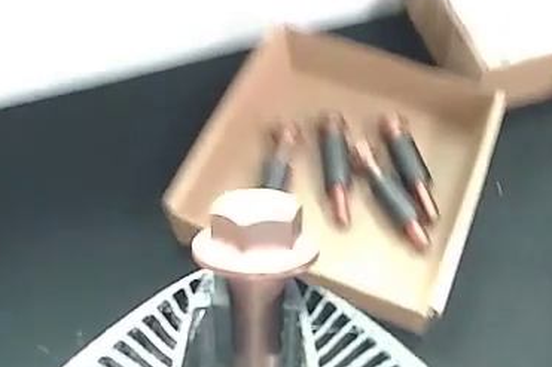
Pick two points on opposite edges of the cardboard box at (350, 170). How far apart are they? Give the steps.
True size ≈ 18.2 cm
Edges: (211, 117), (472, 218)
Apparent size = √((472 − 211)² + (218 − 117)²) = 280 px
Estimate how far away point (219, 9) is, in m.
0.506
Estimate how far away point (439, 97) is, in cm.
48.4
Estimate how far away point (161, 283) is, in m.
0.416
